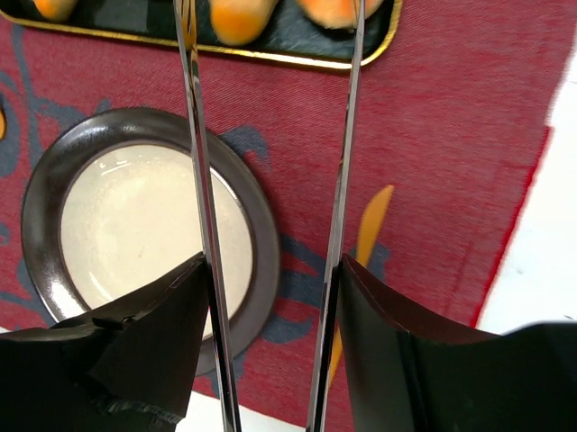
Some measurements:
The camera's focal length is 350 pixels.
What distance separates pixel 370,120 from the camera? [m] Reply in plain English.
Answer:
Pixel 370,120 sits about 0.256 meters away.
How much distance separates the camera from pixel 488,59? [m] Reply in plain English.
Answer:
Depth: 0.240 meters.
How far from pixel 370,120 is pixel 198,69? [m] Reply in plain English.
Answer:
Close to 0.135 meters.
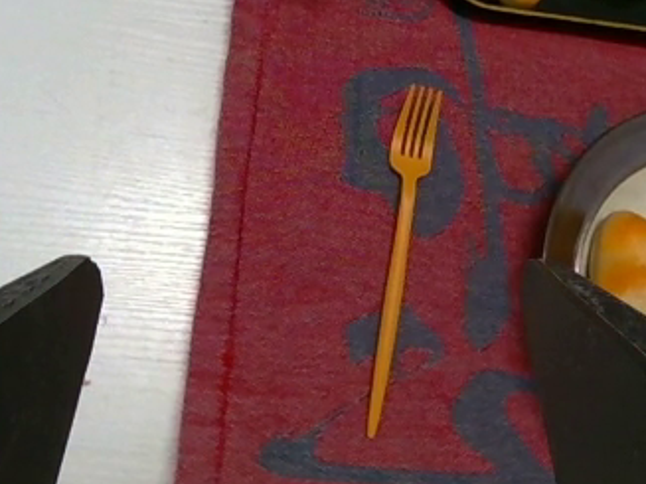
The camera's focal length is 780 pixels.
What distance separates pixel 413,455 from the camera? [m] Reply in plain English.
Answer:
Pixel 413,455 sits about 0.376 meters away.
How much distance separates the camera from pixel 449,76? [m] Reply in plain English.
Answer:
Depth: 0.421 meters.
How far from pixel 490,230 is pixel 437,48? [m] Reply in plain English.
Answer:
Close to 0.105 meters.
